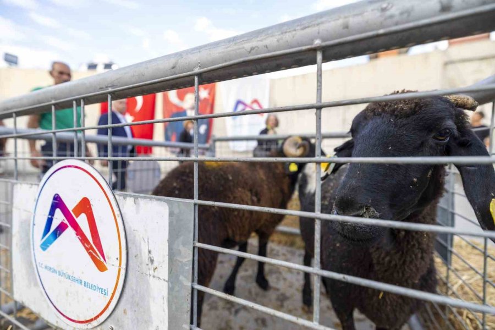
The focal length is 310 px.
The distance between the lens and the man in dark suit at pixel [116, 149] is 3.15 metres.
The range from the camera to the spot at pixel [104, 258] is 1.08 metres.
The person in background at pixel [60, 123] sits 2.62 metres from the camera.
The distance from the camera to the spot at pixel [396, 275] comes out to 1.45 metres.
